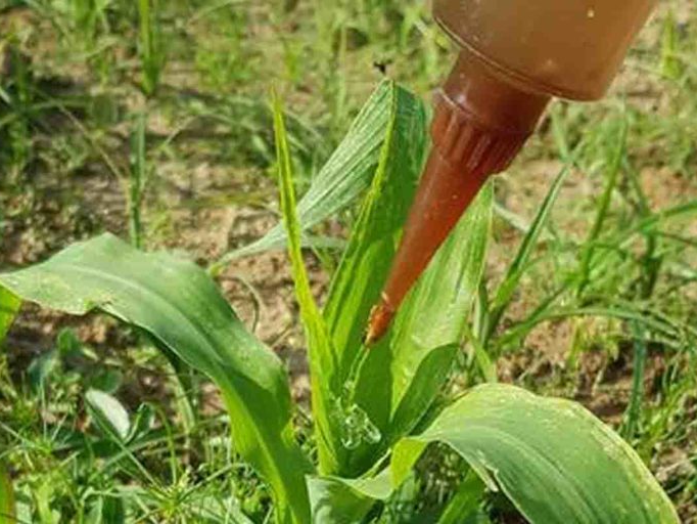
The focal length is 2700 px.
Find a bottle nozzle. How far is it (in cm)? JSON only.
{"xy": [457, 169], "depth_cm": 69.4}
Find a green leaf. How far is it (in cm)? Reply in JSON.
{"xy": [306, 304], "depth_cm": 79.6}
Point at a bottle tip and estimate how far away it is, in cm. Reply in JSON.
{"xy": [378, 321], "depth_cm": 75.8}
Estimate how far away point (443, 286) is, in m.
0.833
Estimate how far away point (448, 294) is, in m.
0.831
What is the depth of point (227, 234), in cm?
106.0
